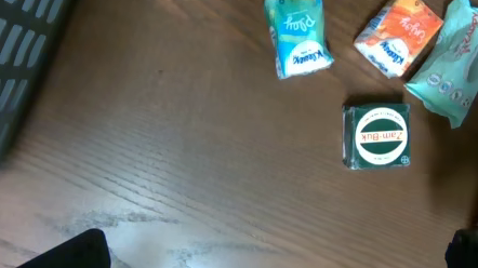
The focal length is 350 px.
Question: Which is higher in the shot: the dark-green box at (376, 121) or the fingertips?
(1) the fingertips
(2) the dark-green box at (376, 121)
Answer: (2)

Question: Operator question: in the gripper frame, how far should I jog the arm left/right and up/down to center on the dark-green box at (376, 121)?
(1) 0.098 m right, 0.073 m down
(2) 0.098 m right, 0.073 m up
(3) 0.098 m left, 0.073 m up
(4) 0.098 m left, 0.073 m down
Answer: (1)

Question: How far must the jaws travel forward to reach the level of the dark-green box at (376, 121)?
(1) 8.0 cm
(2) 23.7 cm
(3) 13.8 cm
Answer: (2)

